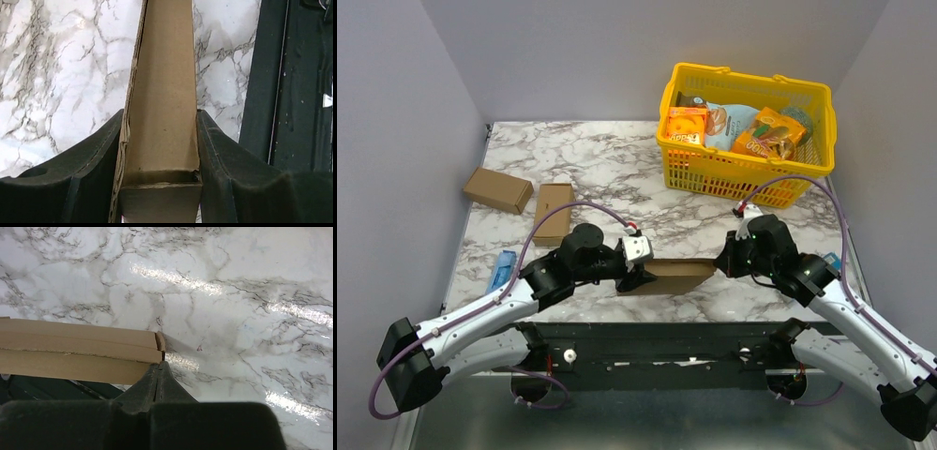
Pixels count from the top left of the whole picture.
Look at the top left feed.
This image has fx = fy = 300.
Please report the left/right offset of the plain brown cardboard paper box at (166, 83) from the gripper. Give it in m. Count right as positive.
Answer:
0.002
How much reach is still needed along the approach axis to get level with the plain brown cardboard paper box at (166, 83)? Give it in m.
Answer:
0.011
